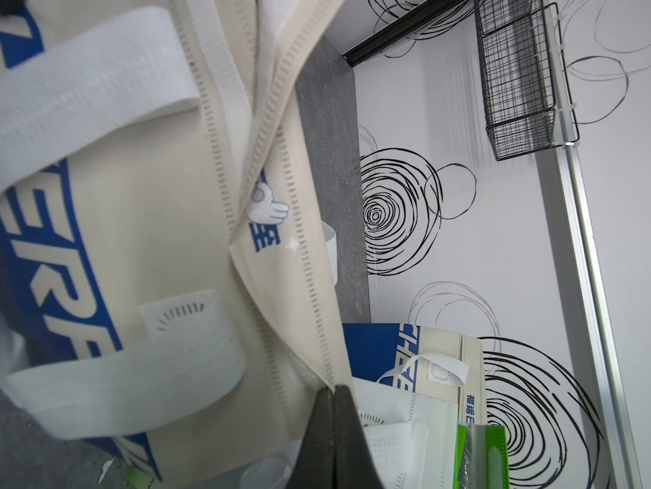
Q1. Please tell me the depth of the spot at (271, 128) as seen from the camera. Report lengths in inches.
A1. Roughly 3.1 inches from the viewpoint.

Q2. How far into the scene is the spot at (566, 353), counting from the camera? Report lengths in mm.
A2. It's about 484 millimetres away.

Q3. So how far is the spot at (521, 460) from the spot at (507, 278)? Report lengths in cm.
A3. They're about 32.3 centimetres apart.

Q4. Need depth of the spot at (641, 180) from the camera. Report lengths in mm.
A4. Approximately 440 millimetres.

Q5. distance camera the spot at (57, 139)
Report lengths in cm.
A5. Estimated at 8.7 centimetres.

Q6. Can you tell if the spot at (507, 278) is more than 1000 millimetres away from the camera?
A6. no

